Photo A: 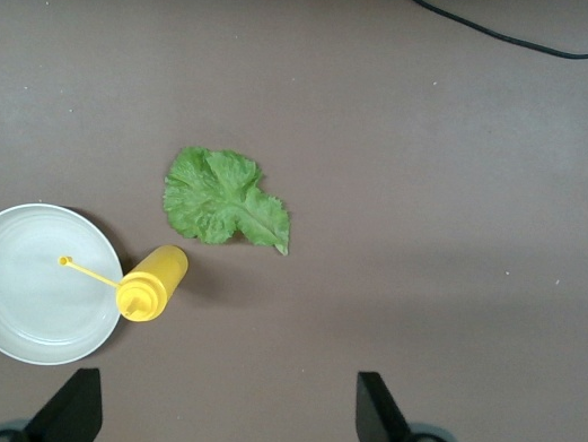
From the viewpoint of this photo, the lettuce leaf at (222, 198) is 52.3 cm away.
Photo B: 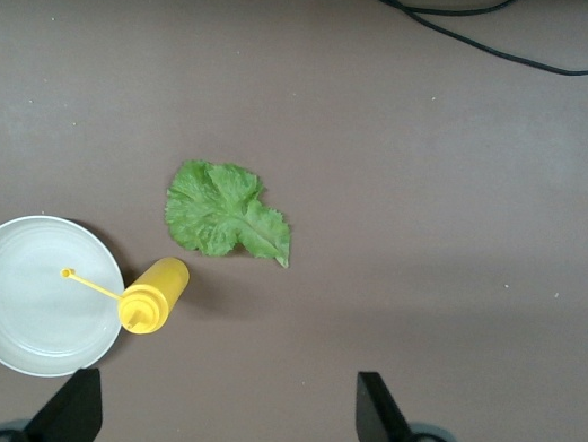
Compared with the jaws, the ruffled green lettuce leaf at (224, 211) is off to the left.
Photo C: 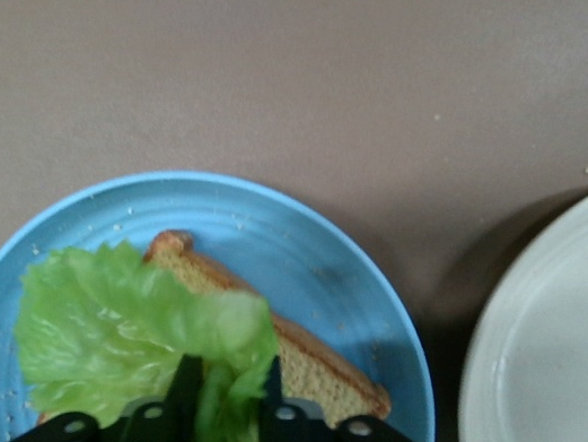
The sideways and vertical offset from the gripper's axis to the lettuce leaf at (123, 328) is 3.5 cm left and 2.7 cm up.
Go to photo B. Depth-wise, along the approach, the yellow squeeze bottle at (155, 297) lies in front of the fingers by 24.0 cm.
